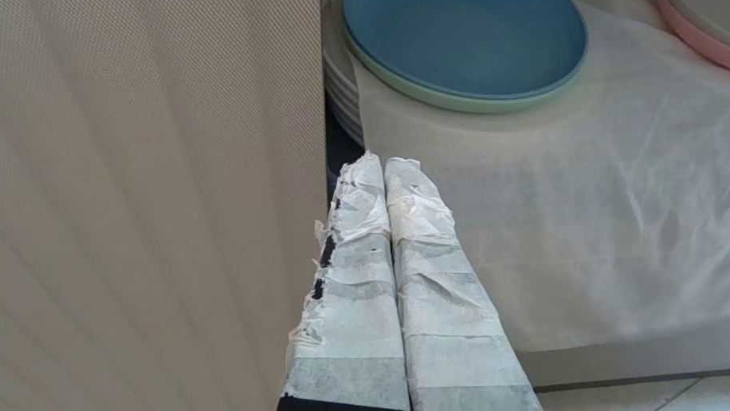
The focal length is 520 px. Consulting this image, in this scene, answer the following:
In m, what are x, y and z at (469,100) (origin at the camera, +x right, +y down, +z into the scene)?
(0.069, -0.070, 0.351)

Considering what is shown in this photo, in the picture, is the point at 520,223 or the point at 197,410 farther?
the point at 197,410

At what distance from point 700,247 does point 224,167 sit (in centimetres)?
37.9

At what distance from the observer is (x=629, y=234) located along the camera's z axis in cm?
40.5

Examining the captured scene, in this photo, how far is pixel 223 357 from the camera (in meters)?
0.480

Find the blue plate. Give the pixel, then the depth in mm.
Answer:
(463, 21), 434 mm

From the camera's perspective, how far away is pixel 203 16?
220mm

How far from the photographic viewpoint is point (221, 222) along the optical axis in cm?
32.7

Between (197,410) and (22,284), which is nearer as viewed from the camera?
(22,284)

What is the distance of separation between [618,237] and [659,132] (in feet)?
0.272

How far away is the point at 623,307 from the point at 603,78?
20.4 cm

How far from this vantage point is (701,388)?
714 mm

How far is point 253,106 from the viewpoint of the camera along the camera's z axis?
260 mm

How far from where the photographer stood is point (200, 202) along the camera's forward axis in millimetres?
310

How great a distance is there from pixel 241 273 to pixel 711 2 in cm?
46.4

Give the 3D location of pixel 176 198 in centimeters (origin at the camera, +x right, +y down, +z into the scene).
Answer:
(-11.3, -0.5, 30.5)

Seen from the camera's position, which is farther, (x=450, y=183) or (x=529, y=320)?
(x=529, y=320)

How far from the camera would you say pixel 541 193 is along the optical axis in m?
0.376
